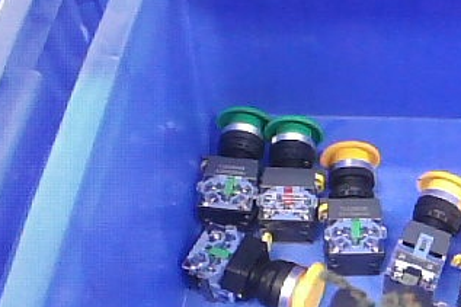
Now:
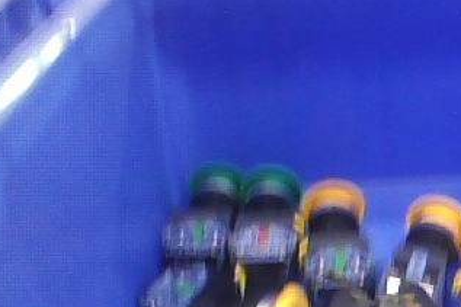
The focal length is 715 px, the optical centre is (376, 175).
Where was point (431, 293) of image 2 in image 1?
[432, 279]
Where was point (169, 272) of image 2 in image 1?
[205, 235]
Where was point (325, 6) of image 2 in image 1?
out of view
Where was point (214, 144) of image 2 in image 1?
[239, 77]
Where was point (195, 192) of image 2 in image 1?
[223, 130]
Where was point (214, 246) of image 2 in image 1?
[243, 202]
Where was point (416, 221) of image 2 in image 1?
[426, 188]
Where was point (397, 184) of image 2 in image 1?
[411, 119]
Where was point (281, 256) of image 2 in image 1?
[302, 216]
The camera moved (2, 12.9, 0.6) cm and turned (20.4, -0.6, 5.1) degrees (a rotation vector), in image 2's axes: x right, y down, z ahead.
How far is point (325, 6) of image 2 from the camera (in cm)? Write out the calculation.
In image 1: out of view, so can't triangulate
Estimated depth ≈ 40.9 cm
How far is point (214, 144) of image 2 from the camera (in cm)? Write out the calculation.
In image 1: (239, 77)
Lens distortion: small
Corrected for the turn = (239, 77) rotated by (-20.4, 0.6, -5.1) degrees = (248, 347)
Disparity in y = 347 - 144 = 203 px
Pixels from centre = 347 - 175 = 172 px
Depth = (focal length × move down - pixels from centre × move ahead) / disparity = (715 × 12.9 - 172 × 0.6) / 203 = (9223.5 - 103.2) / 203 = 9120.3 / 203 = 44.9 cm
